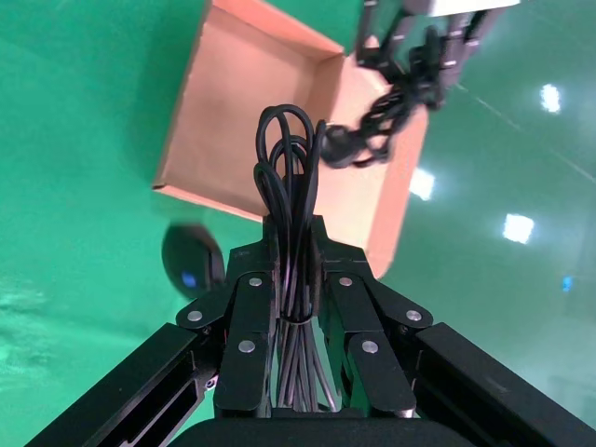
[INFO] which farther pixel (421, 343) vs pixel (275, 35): pixel (275, 35)
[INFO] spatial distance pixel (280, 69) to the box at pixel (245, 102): 7.2 centimeters
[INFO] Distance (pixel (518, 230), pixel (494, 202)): 10.3 centimeters
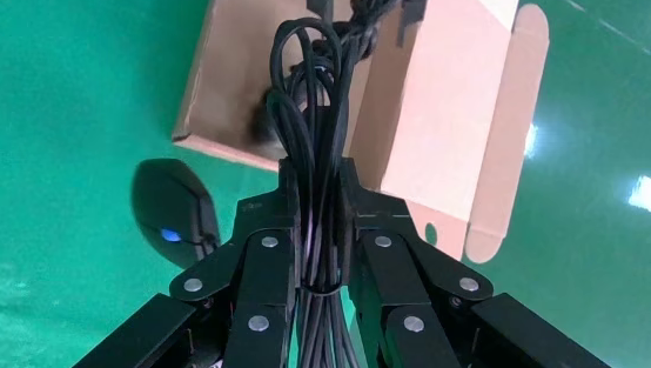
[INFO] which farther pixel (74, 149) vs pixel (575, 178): pixel (575, 178)
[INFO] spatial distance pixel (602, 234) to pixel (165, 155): 60.6 centimeters
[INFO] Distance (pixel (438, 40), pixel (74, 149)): 36.4 centimeters
